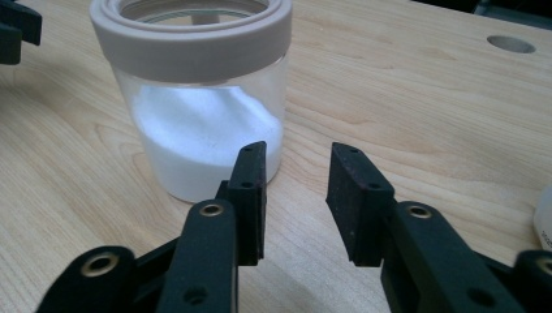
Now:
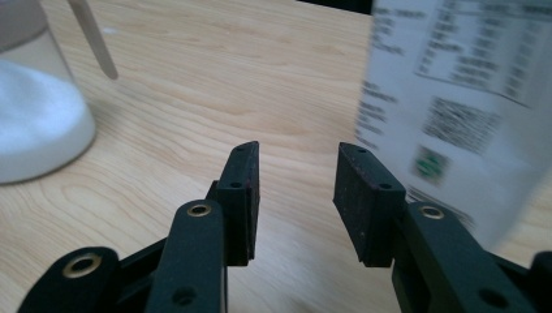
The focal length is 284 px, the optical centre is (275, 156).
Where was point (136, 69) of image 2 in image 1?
hidden
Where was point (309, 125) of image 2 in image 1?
[438, 143]
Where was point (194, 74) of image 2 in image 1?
[297, 74]
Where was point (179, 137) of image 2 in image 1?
[298, 146]
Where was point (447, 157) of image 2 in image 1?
out of view
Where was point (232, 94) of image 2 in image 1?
[343, 99]
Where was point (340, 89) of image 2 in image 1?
[462, 101]
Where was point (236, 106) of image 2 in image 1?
[351, 114]
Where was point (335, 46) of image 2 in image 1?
[442, 49]
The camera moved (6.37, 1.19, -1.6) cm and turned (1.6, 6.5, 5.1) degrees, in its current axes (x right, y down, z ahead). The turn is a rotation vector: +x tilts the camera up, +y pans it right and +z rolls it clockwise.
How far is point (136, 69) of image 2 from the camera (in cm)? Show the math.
In image 1: hidden, so can't triangulate
Depth by eye ≈ 27.9 cm
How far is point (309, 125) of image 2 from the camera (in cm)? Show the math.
In image 1: (438, 143)
Lens distortion: small
With the camera's turn undone = (438, 143) rotated by (-1.6, -6.5, -5.1) degrees = (396, 139)
Parallax in x = 396 − 309 = 87 px
Pixels from centre = 396 − 275 = 121 px
Depth = (focal length × move right − pixels from centre × move ahead) ÷ parallax = (284 × 6.37 − 121 × (-1.6)) ÷ 87 = (1809.08 − (-193.6)) ÷ 87 = 2002.68 ÷ 87 = 23.0 cm
